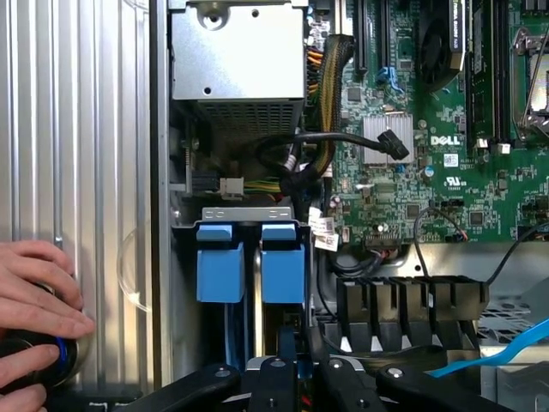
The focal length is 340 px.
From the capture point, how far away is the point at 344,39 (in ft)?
0.759

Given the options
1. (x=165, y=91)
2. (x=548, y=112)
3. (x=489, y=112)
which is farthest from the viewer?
(x=548, y=112)

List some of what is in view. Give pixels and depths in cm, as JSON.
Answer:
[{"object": "disk", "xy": [282, 276], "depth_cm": 17.0}]

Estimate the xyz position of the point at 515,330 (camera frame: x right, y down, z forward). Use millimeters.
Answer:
(186, 93, 256)

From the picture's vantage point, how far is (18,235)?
332 mm

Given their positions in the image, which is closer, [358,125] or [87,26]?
[358,125]

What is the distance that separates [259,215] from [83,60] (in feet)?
0.945

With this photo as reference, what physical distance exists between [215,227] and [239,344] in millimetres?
75

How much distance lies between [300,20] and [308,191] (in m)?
0.137

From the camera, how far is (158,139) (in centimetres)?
15.7

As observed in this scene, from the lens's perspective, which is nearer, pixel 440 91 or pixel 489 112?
pixel 489 112

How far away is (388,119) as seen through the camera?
0.304 m

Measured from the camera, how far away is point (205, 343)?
0.210 metres

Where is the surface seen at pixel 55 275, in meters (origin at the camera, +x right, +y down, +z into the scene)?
(-0.196, 0.059, 0.300)

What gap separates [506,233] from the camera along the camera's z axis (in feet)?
1.016

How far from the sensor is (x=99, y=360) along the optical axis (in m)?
0.330

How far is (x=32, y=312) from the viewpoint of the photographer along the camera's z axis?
10.85 inches

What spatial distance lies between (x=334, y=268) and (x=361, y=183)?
8.1 centimetres
